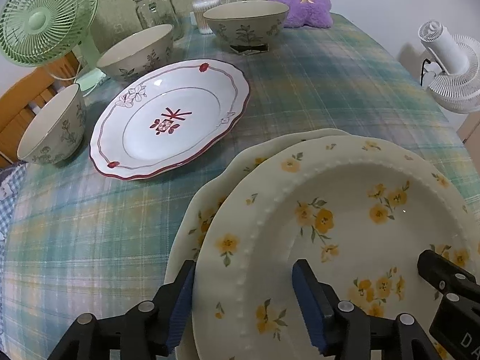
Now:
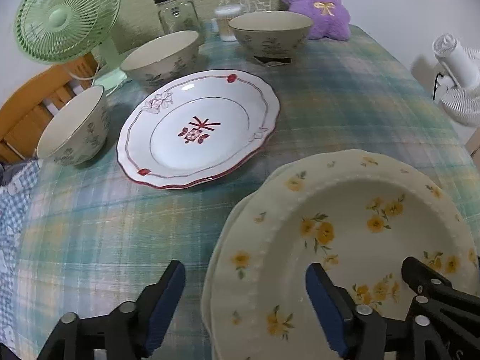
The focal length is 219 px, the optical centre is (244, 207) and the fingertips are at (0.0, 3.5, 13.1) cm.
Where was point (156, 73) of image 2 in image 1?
[130, 67]
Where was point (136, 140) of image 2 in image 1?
[109, 135]
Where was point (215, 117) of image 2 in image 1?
[186, 106]
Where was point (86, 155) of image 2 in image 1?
[63, 153]
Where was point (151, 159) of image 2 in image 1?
[123, 152]
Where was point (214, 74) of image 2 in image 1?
[186, 64]
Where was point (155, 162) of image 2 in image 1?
[126, 155]
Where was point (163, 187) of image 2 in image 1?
[129, 177]
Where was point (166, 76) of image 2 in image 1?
[140, 70]
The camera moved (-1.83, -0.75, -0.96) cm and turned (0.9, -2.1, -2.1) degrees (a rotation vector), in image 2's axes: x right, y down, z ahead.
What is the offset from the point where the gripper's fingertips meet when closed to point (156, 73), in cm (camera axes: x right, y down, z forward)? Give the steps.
Same point in image 1: (130, 67)
Lens distortion: too large to triangulate
Estimated depth ≈ 22.8 cm
Right of the camera ≈ -11.3 cm
Down from the camera ≈ -17.4 cm
From the fingertips = (right, down, depth) − fingertips = (-11.3, -17.4, 22.8) − (0.0, 3.5, 13.1) = (-11.3, -20.9, 9.7) cm
Between the fingers? no
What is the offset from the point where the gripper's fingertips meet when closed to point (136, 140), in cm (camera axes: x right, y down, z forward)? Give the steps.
Same point in image 1: (109, 135)
Lens distortion: too large to triangulate
Estimated depth ≈ 21.4 cm
Right of the camera ≈ -11.9 cm
Down from the camera ≈ -7.4 cm
From the fingertips = (right, down, depth) − fingertips = (-11.9, -7.4, 21.4) − (0.0, 3.5, 13.1) = (-11.9, -10.9, 8.3) cm
Between the fingers? no
